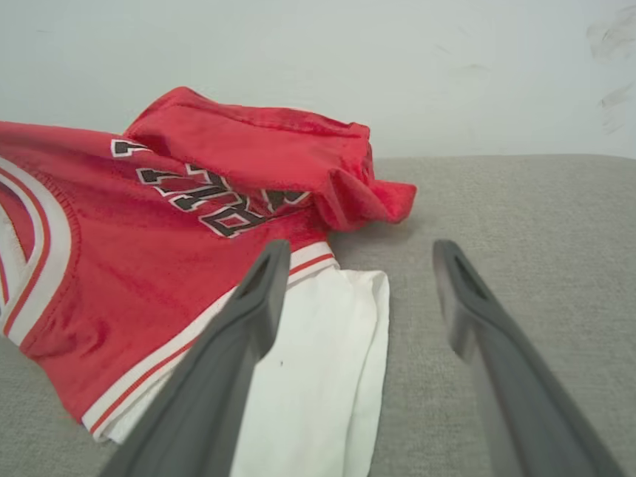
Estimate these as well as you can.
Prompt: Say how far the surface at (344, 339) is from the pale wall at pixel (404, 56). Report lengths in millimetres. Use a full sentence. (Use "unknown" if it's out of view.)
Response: The direct distance between the surface at (344, 339) and the pale wall at pixel (404, 56) works out to 456 millimetres.

